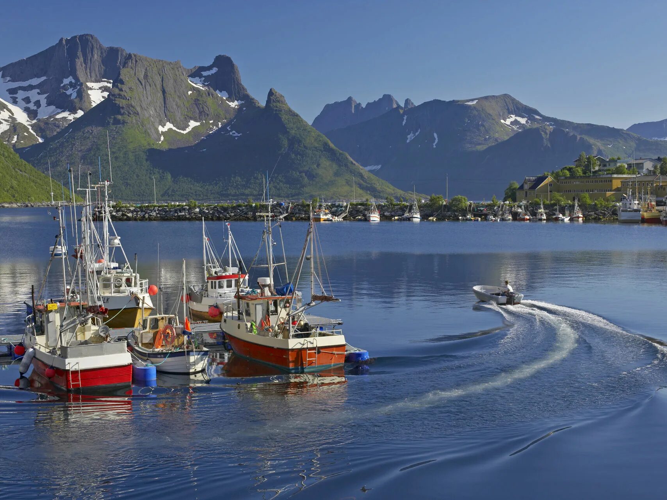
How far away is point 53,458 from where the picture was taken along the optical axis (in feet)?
73.3

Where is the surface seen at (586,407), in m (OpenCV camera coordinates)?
(10.01, 6.23, 27.39)

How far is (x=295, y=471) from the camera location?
21275 mm

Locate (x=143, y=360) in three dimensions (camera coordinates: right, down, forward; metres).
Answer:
(-9.35, 5.41, 33.46)

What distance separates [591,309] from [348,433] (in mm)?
31405

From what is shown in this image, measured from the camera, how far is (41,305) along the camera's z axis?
38868 mm

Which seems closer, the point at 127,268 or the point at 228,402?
the point at 228,402

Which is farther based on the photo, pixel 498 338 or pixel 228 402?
pixel 498 338

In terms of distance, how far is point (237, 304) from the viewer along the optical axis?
3817 cm

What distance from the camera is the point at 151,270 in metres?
74.9

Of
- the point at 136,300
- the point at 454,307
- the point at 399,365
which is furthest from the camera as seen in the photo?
the point at 454,307

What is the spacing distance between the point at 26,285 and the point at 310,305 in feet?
135

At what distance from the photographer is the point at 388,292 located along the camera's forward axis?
60274mm

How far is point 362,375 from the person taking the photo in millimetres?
32412

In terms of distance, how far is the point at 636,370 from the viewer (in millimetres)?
32627

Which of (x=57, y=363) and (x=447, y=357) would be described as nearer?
(x=57, y=363)

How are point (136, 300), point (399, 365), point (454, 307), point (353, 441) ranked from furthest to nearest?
point (454, 307) → point (136, 300) → point (399, 365) → point (353, 441)

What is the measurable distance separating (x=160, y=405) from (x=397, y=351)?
45.5ft

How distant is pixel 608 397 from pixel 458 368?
23.1 ft

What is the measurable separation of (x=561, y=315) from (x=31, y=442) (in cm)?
3466

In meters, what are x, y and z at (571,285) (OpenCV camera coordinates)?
(22.00, 3.27, 63.96)

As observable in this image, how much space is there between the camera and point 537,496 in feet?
65.6

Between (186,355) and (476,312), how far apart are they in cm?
2440
